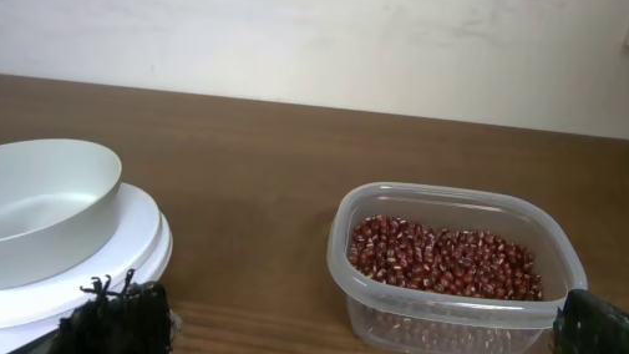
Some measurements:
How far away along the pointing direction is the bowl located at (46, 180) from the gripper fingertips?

The approach-axis offset between the TCP and the bowl located at (46, 180) is 199 millimetres.

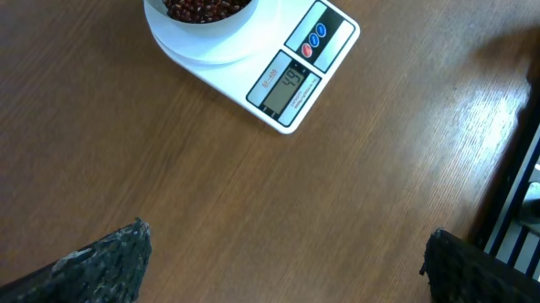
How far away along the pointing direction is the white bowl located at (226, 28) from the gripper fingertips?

The approach-axis offset between the TCP and the white bowl located at (226, 28) is 223 millimetres.

